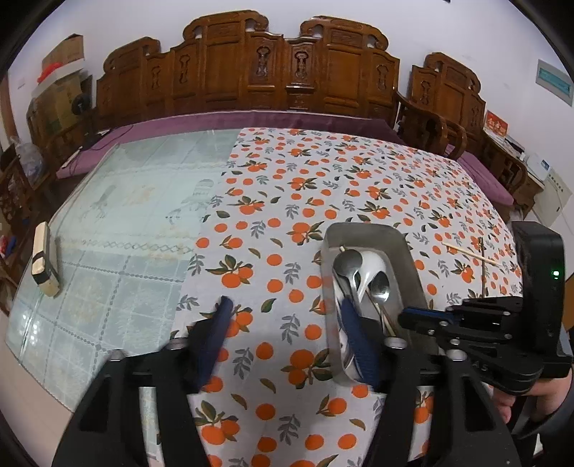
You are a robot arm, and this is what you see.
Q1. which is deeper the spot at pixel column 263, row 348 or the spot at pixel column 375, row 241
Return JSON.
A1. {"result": "spot at pixel column 375, row 241"}

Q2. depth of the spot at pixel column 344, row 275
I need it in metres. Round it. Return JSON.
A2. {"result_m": 0.29}

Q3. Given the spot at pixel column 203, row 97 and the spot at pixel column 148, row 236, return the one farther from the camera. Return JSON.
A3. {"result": "spot at pixel column 203, row 97"}

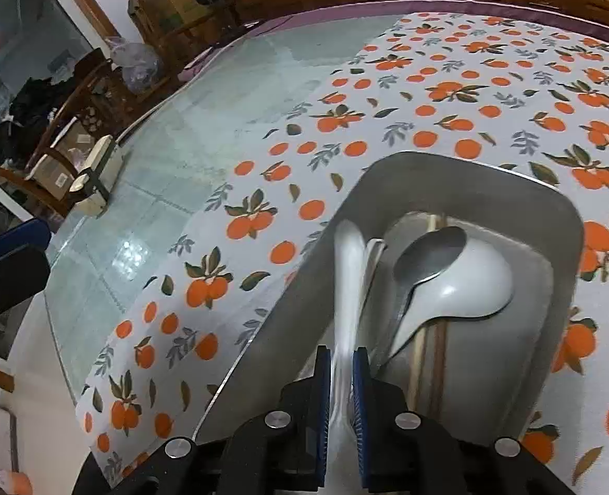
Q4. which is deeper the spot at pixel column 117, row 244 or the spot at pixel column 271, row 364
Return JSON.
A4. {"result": "spot at pixel column 117, row 244"}

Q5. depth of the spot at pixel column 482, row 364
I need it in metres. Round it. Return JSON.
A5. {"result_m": 0.14}

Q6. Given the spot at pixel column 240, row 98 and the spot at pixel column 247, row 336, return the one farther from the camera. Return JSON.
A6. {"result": "spot at pixel column 240, row 98"}

